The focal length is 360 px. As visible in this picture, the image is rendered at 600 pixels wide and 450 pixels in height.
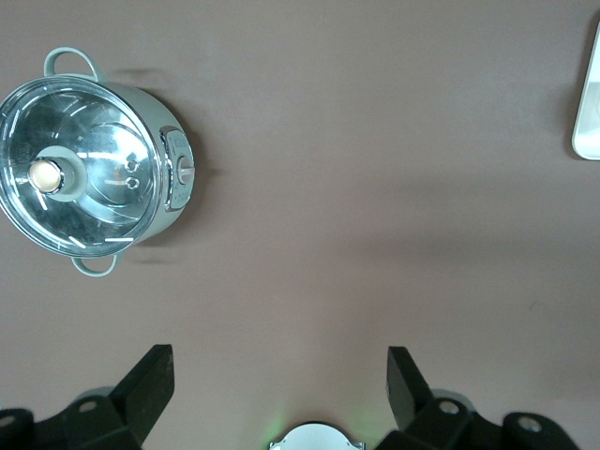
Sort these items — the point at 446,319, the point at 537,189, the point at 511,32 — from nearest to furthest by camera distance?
the point at 511,32 < the point at 537,189 < the point at 446,319

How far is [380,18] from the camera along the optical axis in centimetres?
53.7

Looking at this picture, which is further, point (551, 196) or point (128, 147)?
point (551, 196)

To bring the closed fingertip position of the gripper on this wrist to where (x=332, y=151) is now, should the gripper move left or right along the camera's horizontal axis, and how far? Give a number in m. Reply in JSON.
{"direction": "right", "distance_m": 0.058}

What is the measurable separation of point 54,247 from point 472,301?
66.8 centimetres

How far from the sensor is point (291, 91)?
57.0 cm

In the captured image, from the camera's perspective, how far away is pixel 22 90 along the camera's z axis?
17.92 inches

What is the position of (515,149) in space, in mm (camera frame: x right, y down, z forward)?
(335, -126, 570)

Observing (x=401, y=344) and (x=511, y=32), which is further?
(x=401, y=344)

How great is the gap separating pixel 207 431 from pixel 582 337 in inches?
28.82

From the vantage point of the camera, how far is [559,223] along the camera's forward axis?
0.59 metres

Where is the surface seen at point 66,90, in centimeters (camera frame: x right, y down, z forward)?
(-30.6, -17.9, 46.6)

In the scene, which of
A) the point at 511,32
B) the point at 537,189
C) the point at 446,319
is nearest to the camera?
the point at 511,32

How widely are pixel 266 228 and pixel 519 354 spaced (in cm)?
51.1

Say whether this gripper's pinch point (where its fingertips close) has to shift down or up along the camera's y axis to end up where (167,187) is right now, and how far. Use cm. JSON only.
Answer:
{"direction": "up", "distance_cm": 11.8}

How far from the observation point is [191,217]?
630 millimetres

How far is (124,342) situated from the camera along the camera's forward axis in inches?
27.51

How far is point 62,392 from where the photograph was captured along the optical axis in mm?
736

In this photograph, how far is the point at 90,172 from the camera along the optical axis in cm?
53.0

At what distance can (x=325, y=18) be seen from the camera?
54.2 centimetres

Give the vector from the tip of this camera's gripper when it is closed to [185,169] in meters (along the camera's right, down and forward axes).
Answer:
(-0.158, -0.148, 0.353)

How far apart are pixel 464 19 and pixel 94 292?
2.541 feet

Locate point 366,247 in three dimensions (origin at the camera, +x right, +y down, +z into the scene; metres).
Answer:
(0.108, 0.032, 0.624)

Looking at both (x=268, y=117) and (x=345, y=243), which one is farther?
(x=345, y=243)

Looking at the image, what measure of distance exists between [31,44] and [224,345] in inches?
23.57

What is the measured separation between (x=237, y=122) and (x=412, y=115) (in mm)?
277

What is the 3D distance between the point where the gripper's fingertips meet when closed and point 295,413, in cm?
62.9
